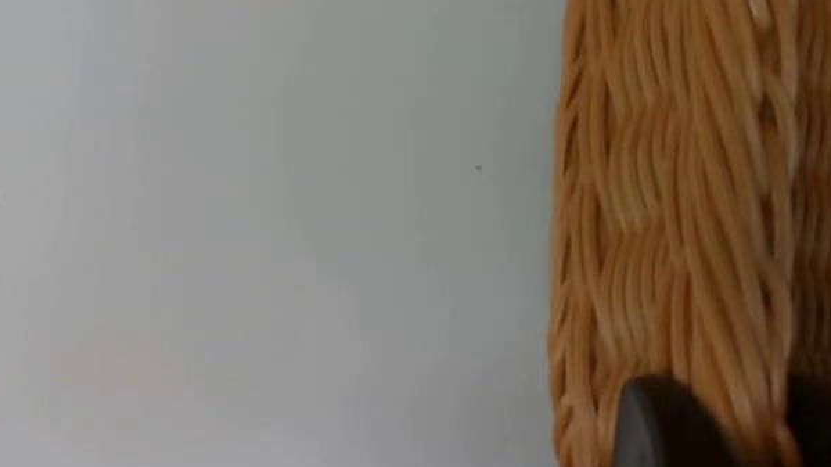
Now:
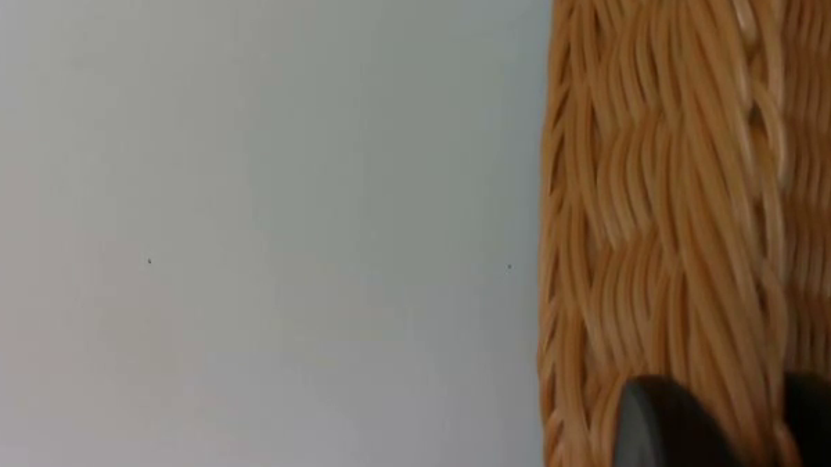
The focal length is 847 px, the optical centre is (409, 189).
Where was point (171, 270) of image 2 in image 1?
[31, 209]
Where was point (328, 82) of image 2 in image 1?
out of view
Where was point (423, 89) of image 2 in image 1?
out of view
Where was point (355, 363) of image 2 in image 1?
[290, 306]
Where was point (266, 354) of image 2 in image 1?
[172, 304]
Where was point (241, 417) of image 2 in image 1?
[143, 385]
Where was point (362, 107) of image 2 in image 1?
out of view
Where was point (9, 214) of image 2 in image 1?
out of view
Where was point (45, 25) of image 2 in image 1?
out of view
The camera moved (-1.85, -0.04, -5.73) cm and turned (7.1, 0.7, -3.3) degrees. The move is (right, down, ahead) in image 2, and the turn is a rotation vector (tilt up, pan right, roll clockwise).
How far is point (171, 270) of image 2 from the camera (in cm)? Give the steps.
Same point in image 1: (31, 209)
Lens distortion: small
Corrected for the turn = (31, 209) rotated by (-7.1, -0.7, 3.3) degrees = (11, 293)
Parallax in x = 11 - 171 = -160 px
Pixels from centre = 11 - 409 = -398 px
Depth = (focal length · move right - pixels from centre · move ahead) / parallax = (847 · (-1.85) - (-398) · (-5.73)) / (-160) = (-1566.95 - 2280.54) / (-160) = -3847.49 / (-160) = 24.0 cm
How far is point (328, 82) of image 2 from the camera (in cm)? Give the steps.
Same point in image 1: out of view, so can't triangulate
Depth ≈ 28.4 cm
